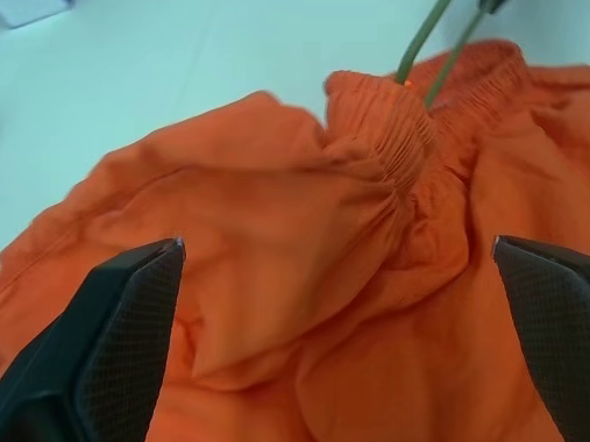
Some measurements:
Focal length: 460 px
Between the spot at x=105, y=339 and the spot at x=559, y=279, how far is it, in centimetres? 7.3 centimetres
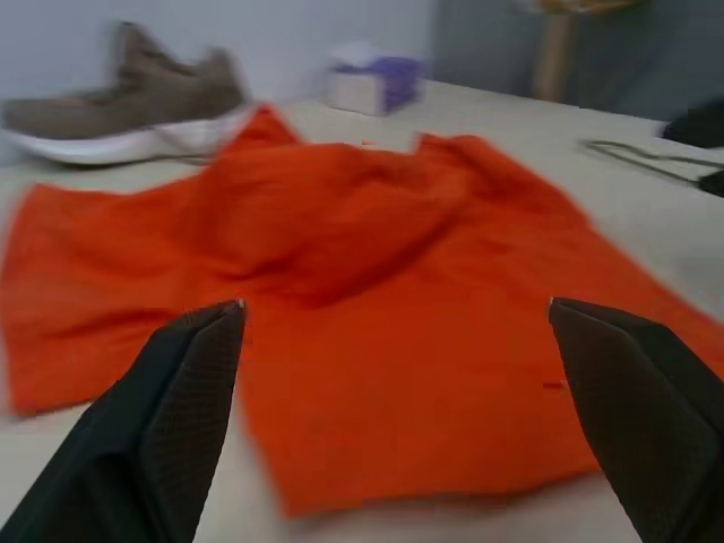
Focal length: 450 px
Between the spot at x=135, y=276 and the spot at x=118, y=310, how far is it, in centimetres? 4.1 centimetres
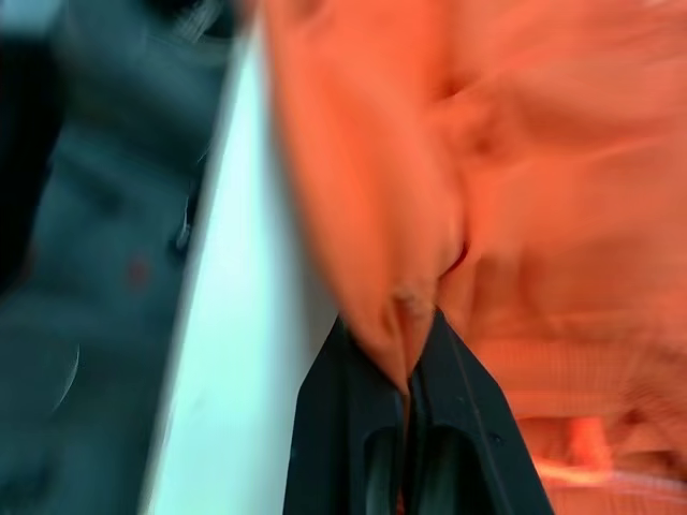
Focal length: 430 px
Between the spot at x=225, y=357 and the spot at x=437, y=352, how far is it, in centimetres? 7.2 centimetres
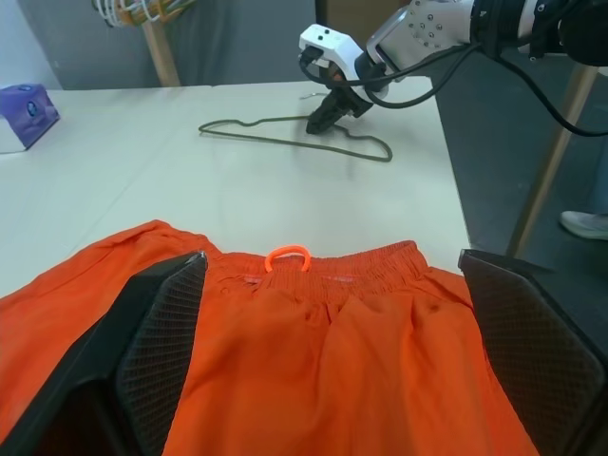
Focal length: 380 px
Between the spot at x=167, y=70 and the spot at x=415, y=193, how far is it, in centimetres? 60.7 centimetres
